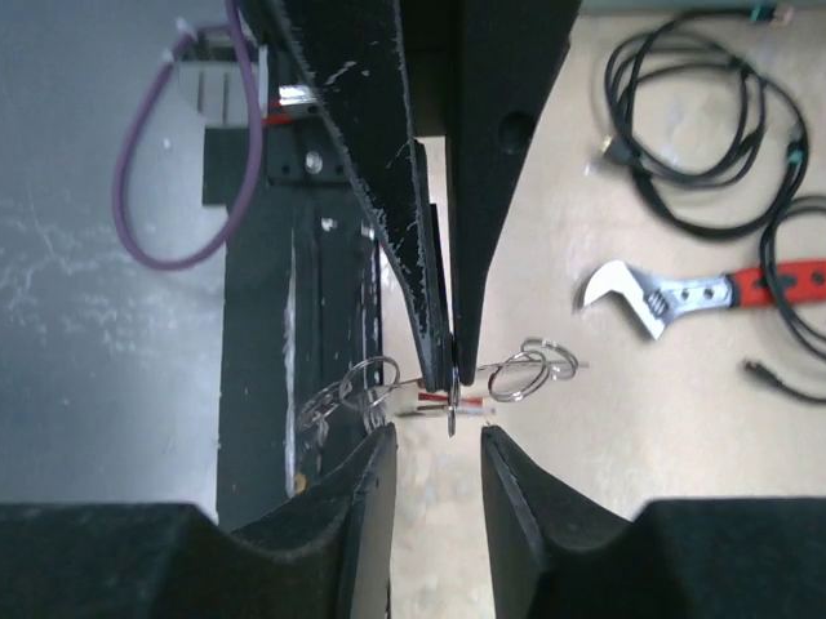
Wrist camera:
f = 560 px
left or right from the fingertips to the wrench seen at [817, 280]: right
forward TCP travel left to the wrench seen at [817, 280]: 24.9 cm
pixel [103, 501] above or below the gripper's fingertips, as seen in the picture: below
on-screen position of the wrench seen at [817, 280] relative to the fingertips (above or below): above
